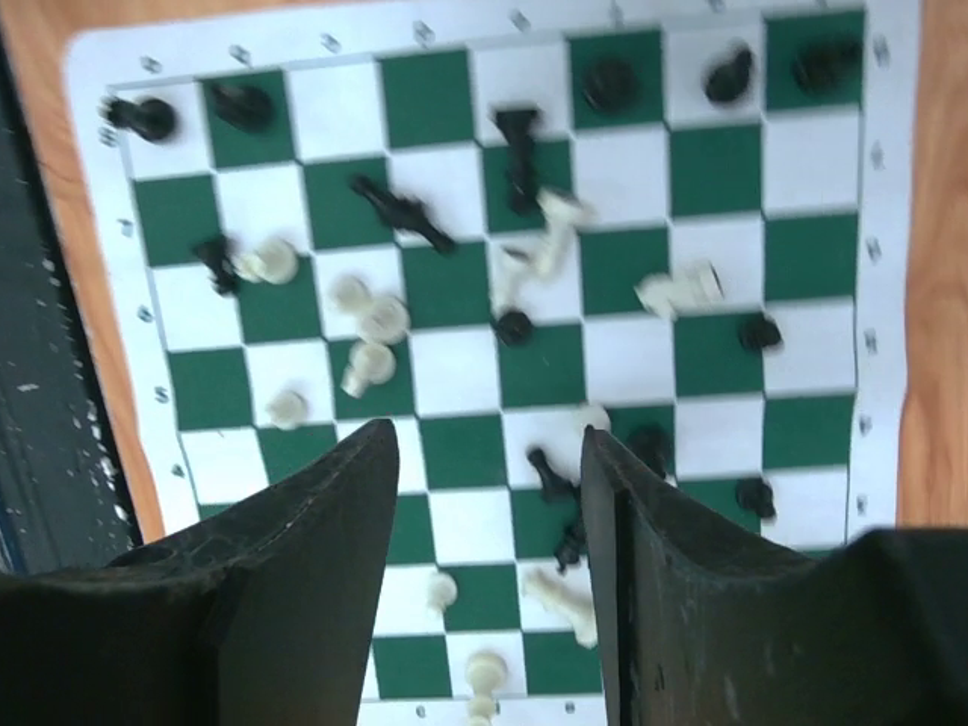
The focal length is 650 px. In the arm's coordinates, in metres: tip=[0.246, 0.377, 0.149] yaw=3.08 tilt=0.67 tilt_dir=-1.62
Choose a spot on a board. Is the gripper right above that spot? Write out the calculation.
Board: pixel (757, 185)
Going straight down, the gripper lands at: (506, 341)
Gap right in the image: about 0.099 m
Gap up in the image: about 0.062 m
Image right, in the arm's axes = (cos(yaw), sin(yaw)) = (cos(3.08), sin(3.08)) = (-0.998, 0.062)
Image up, in the arm's axes = (-sin(yaw), cos(yaw)) = (-0.062, -0.998)
Move = gap right * image right + gap up * image up = 0.099 * (-0.998, 0.062) + 0.062 * (-0.062, -0.998) = (-0.103, -0.056) m
New position = tip + move = (0.246, 0.377) + (-0.103, -0.056) = (0.143, 0.321) m
Distance to move = sqrt((-0.103)^2 + (-0.056)^2) = 0.117 m
Lined up (within 0.02 m)? 0.117 >= 0.02, so no
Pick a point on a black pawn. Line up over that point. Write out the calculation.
Black pawn: pixel (610, 82)
Going straight down, the gripper lands at: (506, 341)
Gap right in the image: about 0.041 m
Gap up in the image: about 0.100 m
Image right, in the arm's axes = (cos(yaw), sin(yaw)) = (cos(3.08), sin(3.08)) = (-0.998, 0.062)
Image up, in the arm's axes = (-sin(yaw), cos(yaw)) = (-0.062, -0.998)
Move = gap right * image right + gap up * image up = 0.041 * (-0.998, 0.062) + 0.100 * (-0.062, -0.998) = (-0.047, -0.097) m
New position = tip + move = (0.246, 0.377) + (-0.047, -0.097) = (0.199, 0.280) m
Distance to move = sqrt((-0.047)^2 + (-0.097)^2) = 0.108 m
Lined up before the move (within 0.02 m)? 0.108 >= 0.02, so no
